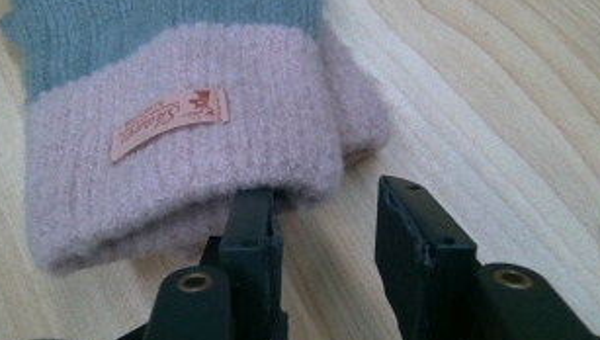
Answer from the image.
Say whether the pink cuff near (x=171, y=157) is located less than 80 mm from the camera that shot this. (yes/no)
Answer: No
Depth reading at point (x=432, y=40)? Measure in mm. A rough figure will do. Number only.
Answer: 155
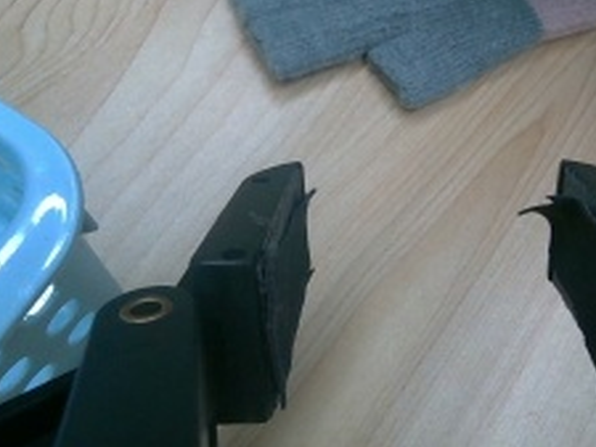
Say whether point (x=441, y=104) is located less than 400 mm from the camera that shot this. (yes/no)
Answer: Yes
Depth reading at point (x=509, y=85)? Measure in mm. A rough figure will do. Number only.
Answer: 209
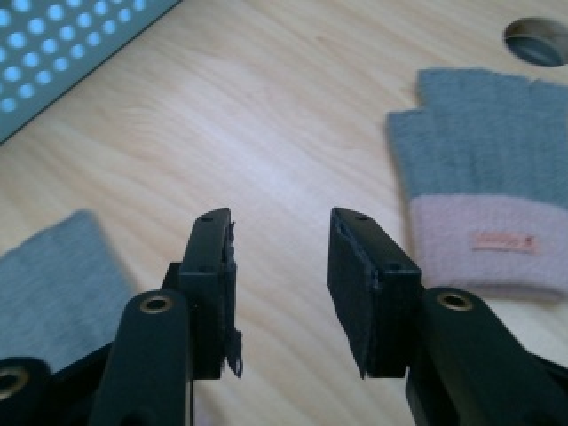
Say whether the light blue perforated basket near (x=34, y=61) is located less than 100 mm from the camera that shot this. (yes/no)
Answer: No
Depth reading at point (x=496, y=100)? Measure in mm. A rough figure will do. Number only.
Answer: 266
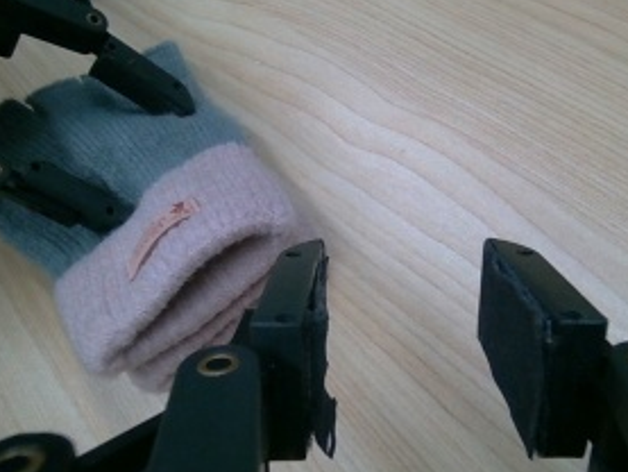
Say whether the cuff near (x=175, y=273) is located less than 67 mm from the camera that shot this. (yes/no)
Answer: No
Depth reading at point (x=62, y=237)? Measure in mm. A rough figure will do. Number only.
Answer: 202
